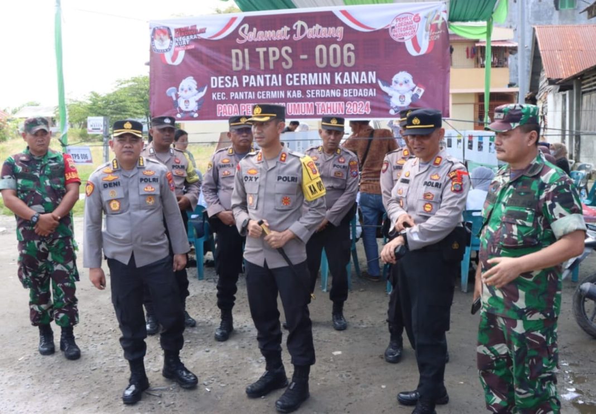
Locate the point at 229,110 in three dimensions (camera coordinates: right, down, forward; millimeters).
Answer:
(-754, -1053, 6043)

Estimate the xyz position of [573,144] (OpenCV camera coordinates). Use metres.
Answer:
(8.56, -1.93, 17.12)

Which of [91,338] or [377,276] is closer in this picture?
[91,338]

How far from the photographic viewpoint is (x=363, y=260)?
7.09m

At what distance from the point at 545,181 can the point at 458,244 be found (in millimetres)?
814

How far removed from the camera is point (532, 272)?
8.26ft

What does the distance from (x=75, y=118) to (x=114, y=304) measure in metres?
28.3

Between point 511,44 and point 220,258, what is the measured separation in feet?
88.2

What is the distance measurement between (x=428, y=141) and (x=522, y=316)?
1.19 m

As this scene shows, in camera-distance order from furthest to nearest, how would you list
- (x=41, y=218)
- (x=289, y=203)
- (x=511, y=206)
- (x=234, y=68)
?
(x=234, y=68)
(x=41, y=218)
(x=289, y=203)
(x=511, y=206)

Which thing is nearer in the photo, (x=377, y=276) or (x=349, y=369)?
(x=349, y=369)

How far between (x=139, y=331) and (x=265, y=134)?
5.09 ft

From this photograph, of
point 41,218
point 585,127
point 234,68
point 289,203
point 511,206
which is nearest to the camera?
point 511,206

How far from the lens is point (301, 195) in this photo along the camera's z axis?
3594 millimetres

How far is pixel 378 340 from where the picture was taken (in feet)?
14.9

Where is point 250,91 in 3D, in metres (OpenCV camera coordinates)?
(-0.51, -1.25, 6.01)

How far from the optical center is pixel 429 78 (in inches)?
221

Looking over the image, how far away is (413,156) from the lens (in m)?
4.42

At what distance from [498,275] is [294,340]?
147cm

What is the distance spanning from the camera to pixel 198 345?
14.9 ft

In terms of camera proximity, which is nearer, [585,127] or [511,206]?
[511,206]

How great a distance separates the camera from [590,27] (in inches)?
795

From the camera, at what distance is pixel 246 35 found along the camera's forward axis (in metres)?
5.95
